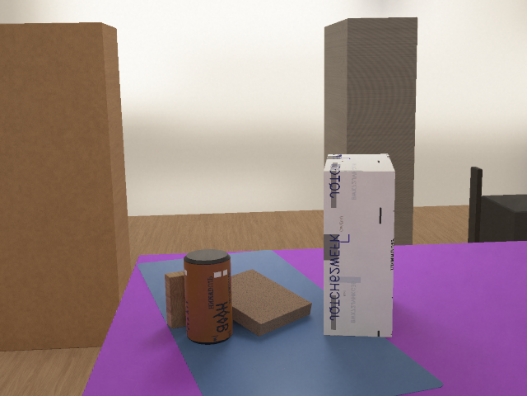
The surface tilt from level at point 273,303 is 13°.
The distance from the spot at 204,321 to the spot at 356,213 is 10.1 inches.
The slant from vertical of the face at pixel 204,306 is 0°.
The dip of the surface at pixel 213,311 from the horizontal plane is 90°.
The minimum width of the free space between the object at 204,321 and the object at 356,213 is 5.1 inches.
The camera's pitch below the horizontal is 11°.
